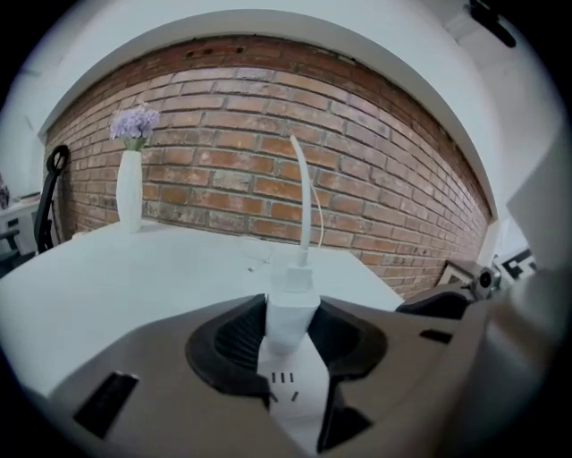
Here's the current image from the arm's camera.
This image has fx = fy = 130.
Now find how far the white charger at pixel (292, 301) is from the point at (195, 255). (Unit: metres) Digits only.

0.271

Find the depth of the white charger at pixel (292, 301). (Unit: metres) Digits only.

0.075

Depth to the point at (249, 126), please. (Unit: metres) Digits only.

0.324

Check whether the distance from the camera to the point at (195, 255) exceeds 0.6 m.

No.

